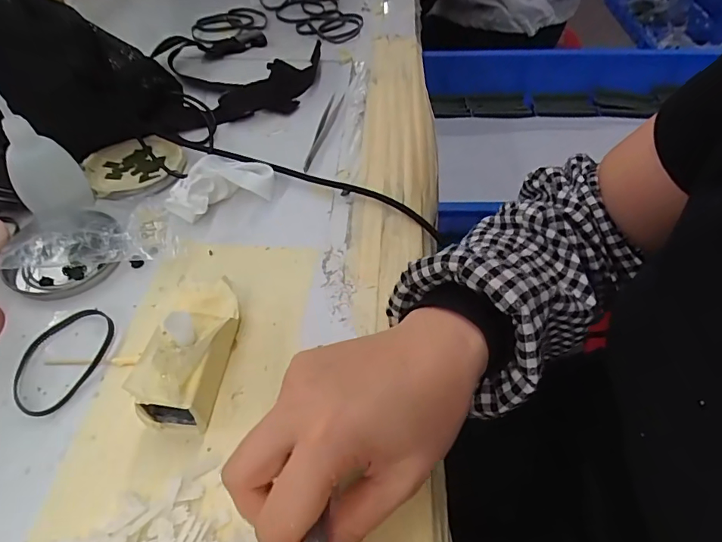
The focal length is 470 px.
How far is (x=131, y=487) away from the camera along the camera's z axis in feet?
0.788

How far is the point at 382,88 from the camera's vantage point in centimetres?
48.2

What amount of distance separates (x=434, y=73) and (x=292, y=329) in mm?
563

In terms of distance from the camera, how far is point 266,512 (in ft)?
0.589

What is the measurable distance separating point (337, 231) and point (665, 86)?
0.742m

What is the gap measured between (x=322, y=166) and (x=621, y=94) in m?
0.635

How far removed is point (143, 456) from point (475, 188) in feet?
2.070

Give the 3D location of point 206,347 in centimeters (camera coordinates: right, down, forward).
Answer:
(-8.5, 4.2, 25.6)

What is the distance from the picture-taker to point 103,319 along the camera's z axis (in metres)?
0.303

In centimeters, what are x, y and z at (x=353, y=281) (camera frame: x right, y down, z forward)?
(-0.6, 0.8, 32.8)

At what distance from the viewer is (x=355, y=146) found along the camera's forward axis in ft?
1.410

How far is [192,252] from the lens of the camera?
33.5cm

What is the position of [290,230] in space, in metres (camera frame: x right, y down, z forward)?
(-0.055, -0.031, 0.360)

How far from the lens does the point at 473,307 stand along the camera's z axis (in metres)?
0.258

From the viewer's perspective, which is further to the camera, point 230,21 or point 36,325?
point 230,21

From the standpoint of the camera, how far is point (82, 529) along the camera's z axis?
22.6cm

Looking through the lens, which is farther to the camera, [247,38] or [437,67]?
[437,67]

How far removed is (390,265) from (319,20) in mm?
422

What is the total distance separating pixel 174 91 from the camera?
1.419 ft

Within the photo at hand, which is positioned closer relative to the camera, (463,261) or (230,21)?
(463,261)

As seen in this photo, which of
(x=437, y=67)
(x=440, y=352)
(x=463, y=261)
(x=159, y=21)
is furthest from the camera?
(x=159, y=21)

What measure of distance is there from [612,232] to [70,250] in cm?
37.3

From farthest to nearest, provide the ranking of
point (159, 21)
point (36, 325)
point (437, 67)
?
point (159, 21) → point (437, 67) → point (36, 325)
